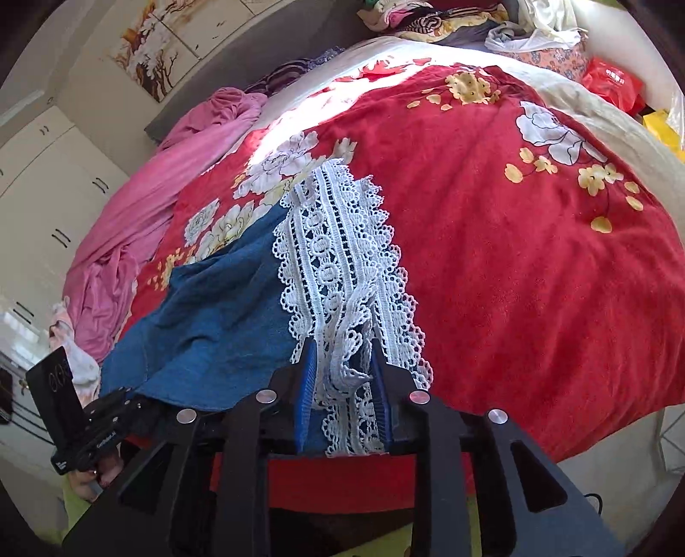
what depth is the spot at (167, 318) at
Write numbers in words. Twenty-six centimetres.
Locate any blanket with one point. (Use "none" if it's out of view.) (513, 256)
